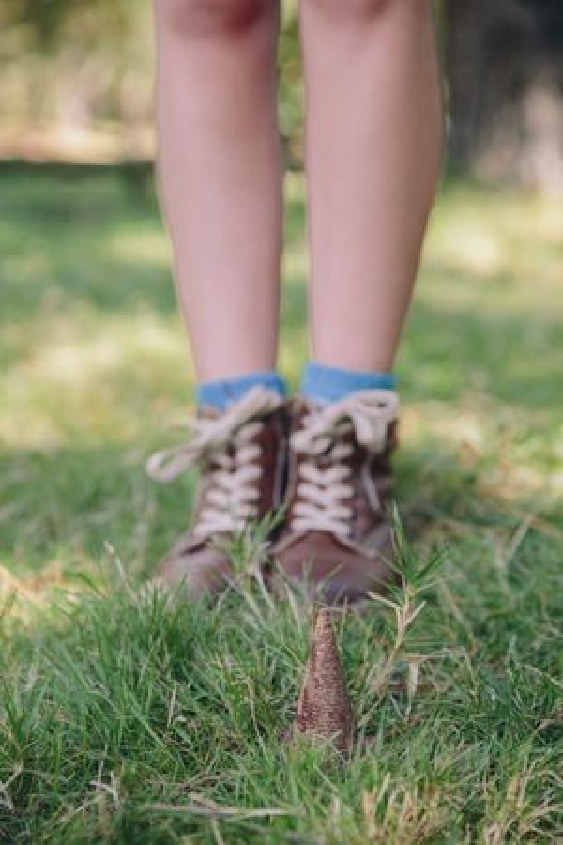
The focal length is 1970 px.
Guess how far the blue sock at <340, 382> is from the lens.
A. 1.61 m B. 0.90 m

A.

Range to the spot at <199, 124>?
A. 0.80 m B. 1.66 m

B.

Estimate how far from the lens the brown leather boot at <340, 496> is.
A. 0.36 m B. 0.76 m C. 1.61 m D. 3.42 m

C.

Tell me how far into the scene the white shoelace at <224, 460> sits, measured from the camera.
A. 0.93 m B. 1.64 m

B.

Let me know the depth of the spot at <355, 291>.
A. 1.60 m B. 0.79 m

A.

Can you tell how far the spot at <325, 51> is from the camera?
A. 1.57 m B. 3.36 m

A.

